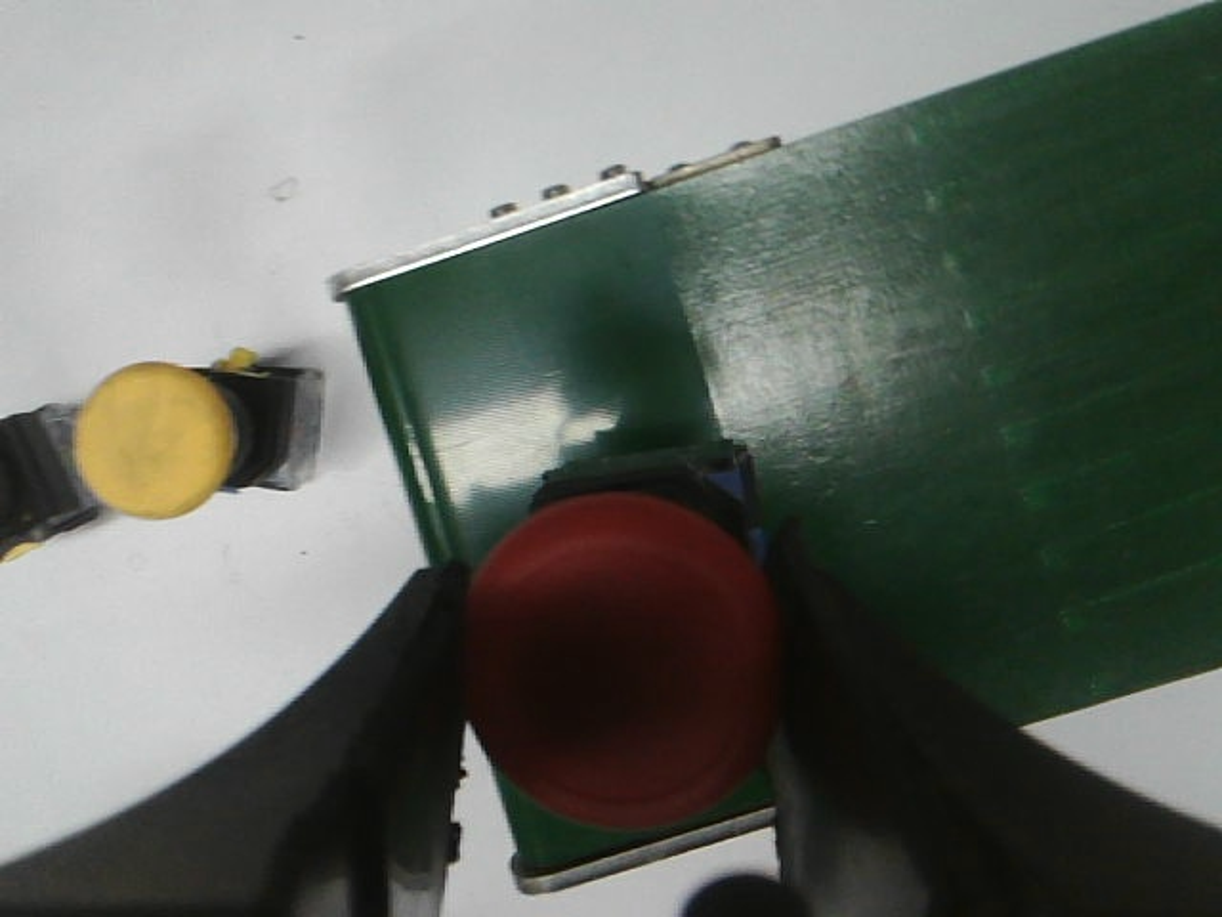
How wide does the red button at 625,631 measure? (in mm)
The span of the red button at 625,631 from edge to edge is 37 mm.
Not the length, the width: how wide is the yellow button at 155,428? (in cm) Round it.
The width of the yellow button at 155,428 is 4 cm.
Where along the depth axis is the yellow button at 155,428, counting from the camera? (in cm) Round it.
The camera is separated from the yellow button at 155,428 by 23 cm.
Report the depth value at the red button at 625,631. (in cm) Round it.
The red button at 625,631 lies at roughly 11 cm from the camera.
